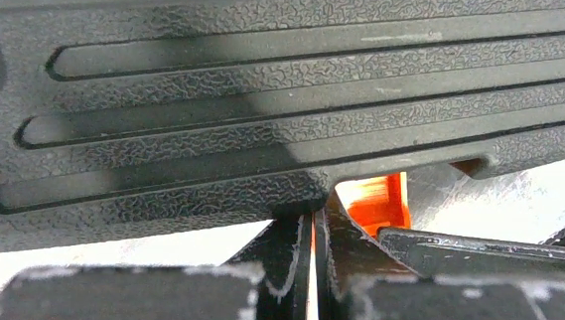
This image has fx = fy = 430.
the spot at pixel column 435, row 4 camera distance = 9.2 centimetres.
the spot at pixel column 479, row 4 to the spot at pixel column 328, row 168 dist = 5.2 centimetres.
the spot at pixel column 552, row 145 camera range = 11.7 centimetres.
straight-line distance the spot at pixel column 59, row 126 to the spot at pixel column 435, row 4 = 8.2 centimetres.
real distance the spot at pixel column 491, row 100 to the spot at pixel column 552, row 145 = 2.8 centimetres.
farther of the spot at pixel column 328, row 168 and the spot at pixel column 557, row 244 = The spot at pixel column 557, row 244.
